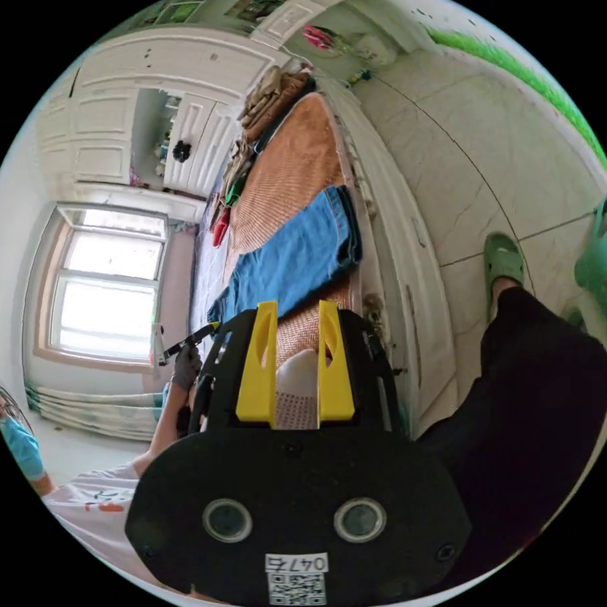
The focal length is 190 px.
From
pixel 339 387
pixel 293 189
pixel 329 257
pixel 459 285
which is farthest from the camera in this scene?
pixel 459 285

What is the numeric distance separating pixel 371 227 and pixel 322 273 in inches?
3.42

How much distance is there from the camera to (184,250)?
2109 mm

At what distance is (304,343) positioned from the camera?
0.810 ft

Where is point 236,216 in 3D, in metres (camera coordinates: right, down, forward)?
(-0.306, -0.396, 0.767)

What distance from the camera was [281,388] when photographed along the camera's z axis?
0.598ft

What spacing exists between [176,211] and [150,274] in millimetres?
937

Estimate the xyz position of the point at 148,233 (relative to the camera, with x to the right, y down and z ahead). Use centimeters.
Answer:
(-203.6, -91.8, 183.4)

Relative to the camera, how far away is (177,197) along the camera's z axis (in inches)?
57.71

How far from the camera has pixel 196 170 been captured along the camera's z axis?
1298mm

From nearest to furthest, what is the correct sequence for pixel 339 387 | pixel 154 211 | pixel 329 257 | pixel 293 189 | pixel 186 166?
pixel 339 387 → pixel 329 257 → pixel 293 189 → pixel 186 166 → pixel 154 211

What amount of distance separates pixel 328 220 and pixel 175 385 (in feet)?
1.910

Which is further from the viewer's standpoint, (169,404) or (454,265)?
(454,265)

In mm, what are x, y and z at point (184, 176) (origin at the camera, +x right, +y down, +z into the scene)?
(-1145, -1208, 1320)

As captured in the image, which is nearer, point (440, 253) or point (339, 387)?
point (339, 387)

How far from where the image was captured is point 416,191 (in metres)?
0.615

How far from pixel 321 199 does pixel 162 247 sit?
2817 mm

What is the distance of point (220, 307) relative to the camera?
0.606 metres

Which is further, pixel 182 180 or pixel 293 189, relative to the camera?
pixel 182 180

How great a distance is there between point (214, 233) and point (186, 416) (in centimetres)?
91.2

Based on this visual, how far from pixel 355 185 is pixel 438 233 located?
53.5 cm

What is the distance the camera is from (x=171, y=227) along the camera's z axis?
1.989 metres

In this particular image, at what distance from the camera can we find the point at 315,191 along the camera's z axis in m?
0.289
